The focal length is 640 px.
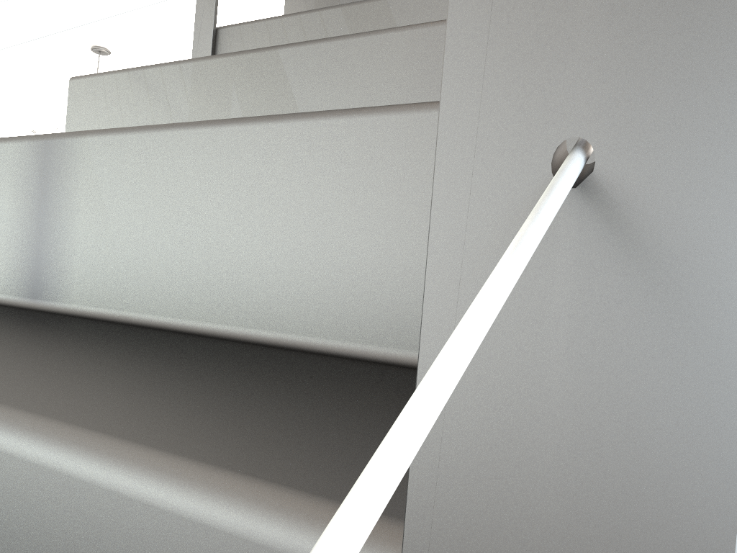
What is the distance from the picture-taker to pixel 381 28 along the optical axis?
99 centimetres

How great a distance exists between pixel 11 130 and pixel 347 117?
4576mm

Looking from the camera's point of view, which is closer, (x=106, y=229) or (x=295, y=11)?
(x=106, y=229)

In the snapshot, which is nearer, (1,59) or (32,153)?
(32,153)

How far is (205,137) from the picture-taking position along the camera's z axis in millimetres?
490

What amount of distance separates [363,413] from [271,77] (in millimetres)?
633

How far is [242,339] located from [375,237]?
0.13m

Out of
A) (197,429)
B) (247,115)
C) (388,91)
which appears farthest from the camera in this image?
(247,115)

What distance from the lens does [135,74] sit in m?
0.90

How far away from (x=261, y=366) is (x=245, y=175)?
0.18 meters

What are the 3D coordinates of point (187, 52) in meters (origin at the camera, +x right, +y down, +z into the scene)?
(-0.82, -1.09, 2.88)

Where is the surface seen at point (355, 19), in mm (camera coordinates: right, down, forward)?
(-21, -434, 1011)

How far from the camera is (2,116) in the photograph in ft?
13.7

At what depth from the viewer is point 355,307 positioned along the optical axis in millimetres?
416

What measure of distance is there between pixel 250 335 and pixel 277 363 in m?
0.11

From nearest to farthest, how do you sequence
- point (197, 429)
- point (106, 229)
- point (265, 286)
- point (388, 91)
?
point (197, 429) → point (265, 286) → point (106, 229) → point (388, 91)

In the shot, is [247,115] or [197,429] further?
[247,115]

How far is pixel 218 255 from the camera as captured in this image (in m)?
0.48

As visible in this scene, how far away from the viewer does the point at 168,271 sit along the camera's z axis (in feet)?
1.66

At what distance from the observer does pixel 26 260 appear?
60 centimetres

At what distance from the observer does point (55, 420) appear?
0.19 meters

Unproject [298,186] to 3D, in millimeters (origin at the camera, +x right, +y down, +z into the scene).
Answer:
(-49, -74, 443)

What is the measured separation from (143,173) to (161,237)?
6 cm
